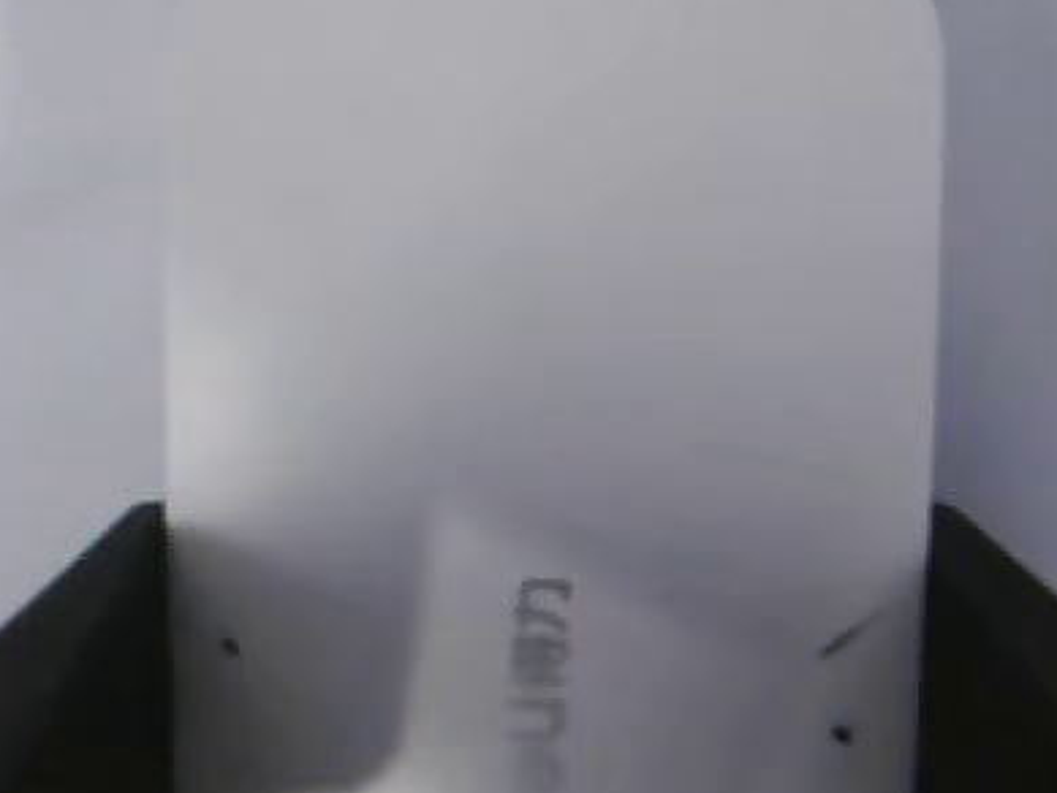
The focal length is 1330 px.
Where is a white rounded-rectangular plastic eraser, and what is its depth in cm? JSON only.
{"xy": [558, 199], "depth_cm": 10.3}
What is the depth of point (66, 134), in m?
0.141
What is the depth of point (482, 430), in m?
0.104
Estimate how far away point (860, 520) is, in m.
0.104
